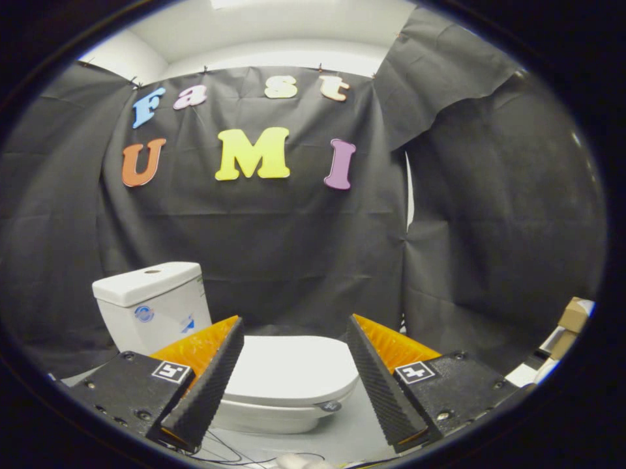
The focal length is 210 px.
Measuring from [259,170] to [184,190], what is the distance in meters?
0.420

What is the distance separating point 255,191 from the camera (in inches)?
39.58

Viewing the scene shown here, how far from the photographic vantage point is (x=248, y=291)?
3.655ft

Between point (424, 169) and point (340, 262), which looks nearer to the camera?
point (424, 169)

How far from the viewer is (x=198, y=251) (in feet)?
3.311

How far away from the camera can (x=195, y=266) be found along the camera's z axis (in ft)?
1.935

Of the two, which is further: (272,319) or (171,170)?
(272,319)

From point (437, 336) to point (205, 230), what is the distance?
4.130 feet

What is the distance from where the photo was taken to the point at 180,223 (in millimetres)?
954

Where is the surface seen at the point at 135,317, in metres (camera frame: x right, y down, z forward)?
(-0.352, 0.191, 0.269)

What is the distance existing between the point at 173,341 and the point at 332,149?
117.2cm

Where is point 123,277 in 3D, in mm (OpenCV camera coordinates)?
(-457, 118, 339)

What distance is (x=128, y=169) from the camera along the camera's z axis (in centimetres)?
81.4

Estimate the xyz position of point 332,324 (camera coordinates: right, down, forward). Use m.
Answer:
(0.129, 0.626, 1.172)

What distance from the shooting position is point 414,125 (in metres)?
0.724

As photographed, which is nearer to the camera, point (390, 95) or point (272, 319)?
point (390, 95)

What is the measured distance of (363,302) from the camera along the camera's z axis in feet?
3.781

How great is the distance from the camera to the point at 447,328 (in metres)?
0.626

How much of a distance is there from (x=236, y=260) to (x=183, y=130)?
0.922 metres

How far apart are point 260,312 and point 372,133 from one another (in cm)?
138.0

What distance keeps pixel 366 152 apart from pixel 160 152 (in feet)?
3.845
